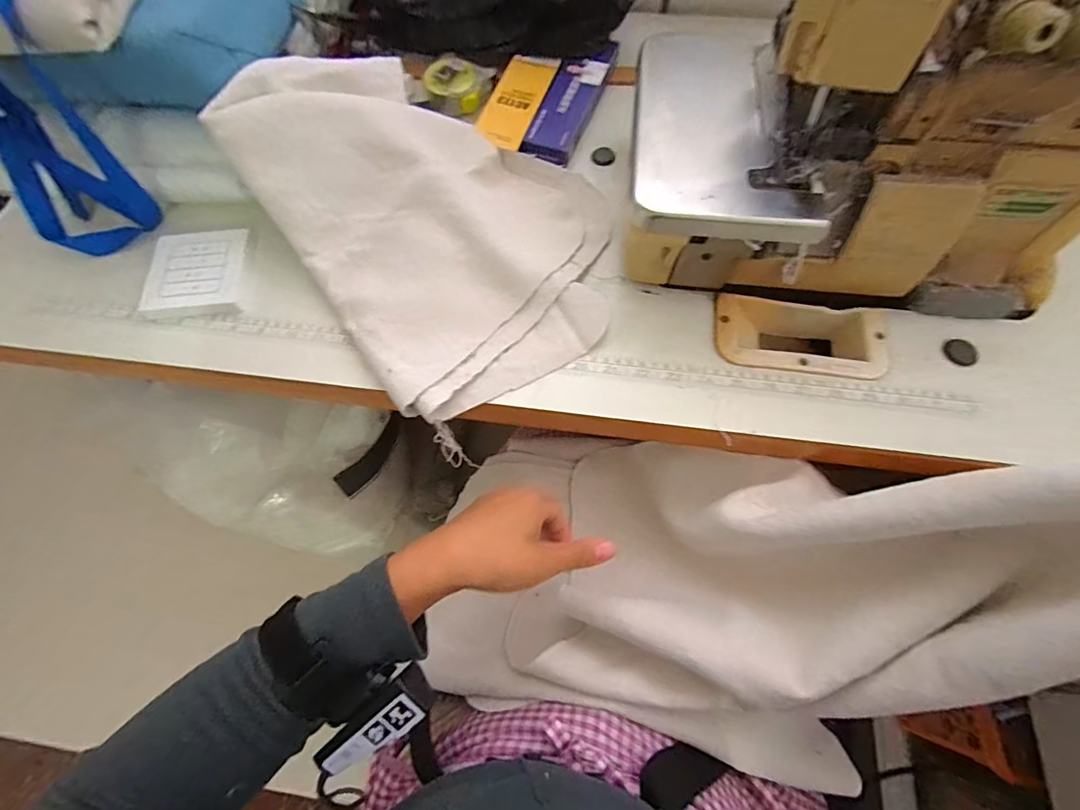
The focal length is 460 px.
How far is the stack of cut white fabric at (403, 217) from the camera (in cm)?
39.5
